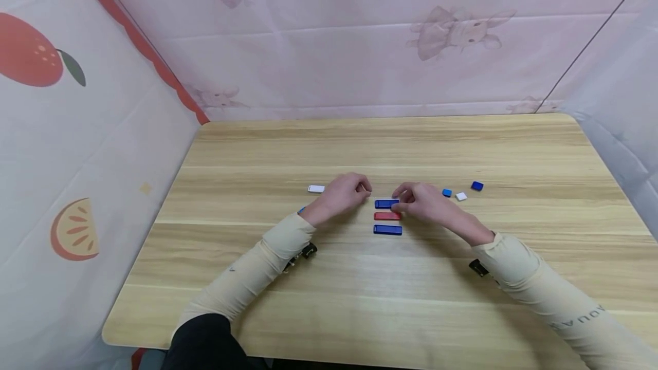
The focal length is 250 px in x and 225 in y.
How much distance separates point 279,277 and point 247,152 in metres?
0.369

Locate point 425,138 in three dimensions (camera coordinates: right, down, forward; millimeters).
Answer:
(232, -130, 620)

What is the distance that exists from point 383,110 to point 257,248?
1.636ft

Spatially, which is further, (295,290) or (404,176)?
(404,176)

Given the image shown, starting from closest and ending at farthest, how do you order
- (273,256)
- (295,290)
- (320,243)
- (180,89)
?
(273,256) < (295,290) < (320,243) < (180,89)

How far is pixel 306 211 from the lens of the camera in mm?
414

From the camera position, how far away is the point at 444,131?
627 millimetres

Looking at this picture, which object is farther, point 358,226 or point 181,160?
point 181,160

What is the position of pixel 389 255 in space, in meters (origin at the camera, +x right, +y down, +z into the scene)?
(0.108, 0.150, 0.478)

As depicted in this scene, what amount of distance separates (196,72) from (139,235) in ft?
1.439

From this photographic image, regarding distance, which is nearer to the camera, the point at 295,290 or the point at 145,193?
the point at 295,290

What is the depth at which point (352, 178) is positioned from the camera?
445 millimetres

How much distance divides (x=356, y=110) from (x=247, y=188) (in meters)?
0.362

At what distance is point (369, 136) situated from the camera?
64.0 centimetres

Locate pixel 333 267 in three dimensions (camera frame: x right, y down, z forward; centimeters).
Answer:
(0.1, 17.4, 47.2)

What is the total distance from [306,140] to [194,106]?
0.335 metres

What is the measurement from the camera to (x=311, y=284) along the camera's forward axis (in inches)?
18.04

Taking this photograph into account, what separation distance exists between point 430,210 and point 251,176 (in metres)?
0.425

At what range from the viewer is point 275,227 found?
397 millimetres

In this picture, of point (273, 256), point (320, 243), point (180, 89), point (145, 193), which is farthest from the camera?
point (180, 89)

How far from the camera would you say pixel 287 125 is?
2.272 ft

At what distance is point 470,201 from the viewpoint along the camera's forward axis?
0.520 metres

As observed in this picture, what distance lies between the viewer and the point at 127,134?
520 millimetres
